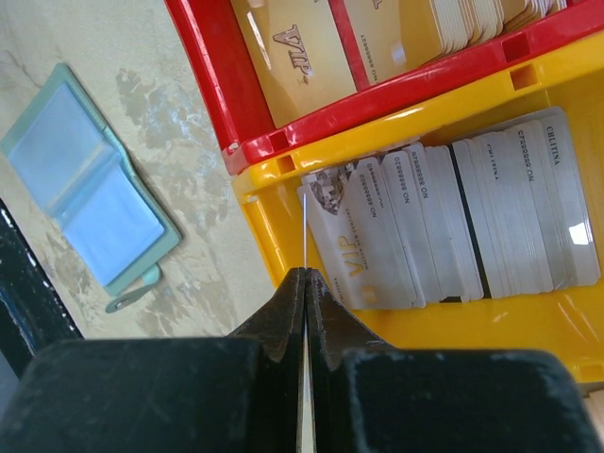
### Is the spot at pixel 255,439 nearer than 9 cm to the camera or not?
Yes.

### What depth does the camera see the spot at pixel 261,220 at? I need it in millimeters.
201 mm.

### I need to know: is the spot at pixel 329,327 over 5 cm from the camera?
Yes.

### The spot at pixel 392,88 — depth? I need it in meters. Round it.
0.13 m.

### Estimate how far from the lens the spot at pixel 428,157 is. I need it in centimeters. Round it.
19 cm.

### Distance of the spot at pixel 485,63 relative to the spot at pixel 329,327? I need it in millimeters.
102 mm.

